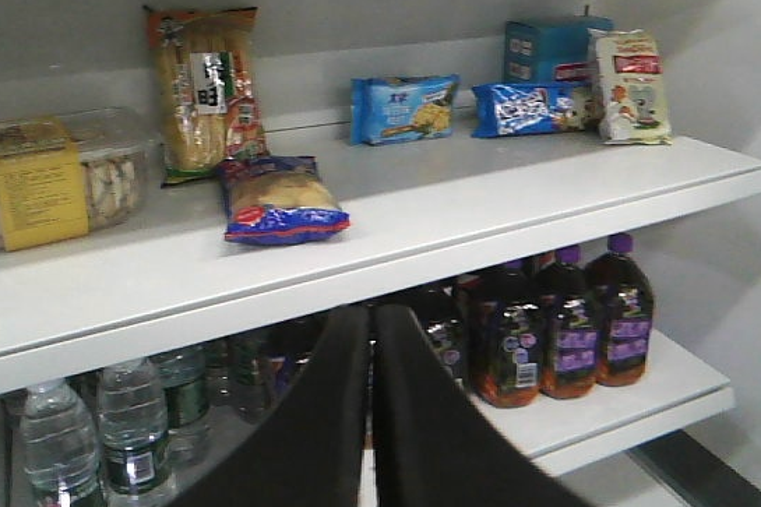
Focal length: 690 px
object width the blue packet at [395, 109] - 3.4 in
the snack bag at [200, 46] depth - 31.0 in
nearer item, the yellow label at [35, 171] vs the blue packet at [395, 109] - The yellow label
